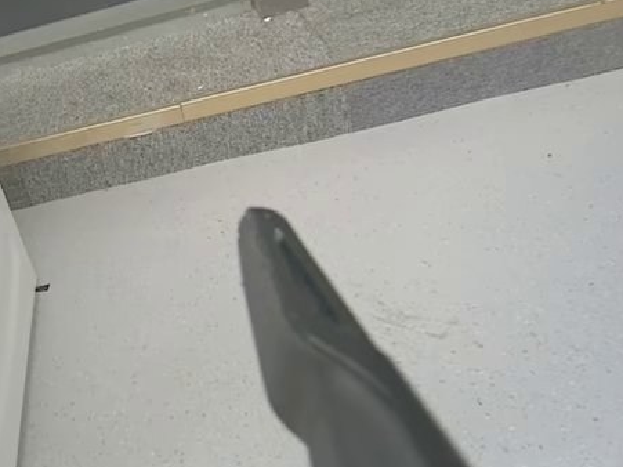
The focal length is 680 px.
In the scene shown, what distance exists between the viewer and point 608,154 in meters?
0.971

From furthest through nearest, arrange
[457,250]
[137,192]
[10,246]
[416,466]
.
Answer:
1. [137,192]
2. [457,250]
3. [10,246]
4. [416,466]

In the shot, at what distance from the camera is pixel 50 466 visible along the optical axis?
2.150 ft

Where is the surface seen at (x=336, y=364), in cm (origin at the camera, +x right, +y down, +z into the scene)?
(0.2, 1.5, 8.8)

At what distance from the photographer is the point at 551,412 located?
27.31 inches

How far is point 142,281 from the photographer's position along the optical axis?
850 mm

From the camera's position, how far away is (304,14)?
112.4cm

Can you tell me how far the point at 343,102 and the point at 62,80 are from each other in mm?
442

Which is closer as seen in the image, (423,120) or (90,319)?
(90,319)

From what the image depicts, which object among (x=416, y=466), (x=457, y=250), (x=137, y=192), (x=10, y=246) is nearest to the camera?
(x=416, y=466)

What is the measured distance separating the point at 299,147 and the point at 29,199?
421mm

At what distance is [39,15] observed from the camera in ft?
3.521

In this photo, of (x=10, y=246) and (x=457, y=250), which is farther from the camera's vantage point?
(x=457, y=250)

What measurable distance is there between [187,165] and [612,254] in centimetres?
53.9

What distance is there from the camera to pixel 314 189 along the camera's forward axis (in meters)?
0.968

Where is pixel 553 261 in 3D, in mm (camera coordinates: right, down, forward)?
(247, 26, 835)

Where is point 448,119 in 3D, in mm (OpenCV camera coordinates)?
(192, -168, 1073)

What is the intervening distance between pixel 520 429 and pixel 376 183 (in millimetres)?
380

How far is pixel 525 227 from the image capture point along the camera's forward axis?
880mm

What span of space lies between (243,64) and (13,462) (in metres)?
0.648

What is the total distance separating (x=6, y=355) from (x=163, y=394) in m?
0.168

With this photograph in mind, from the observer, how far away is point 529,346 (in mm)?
751
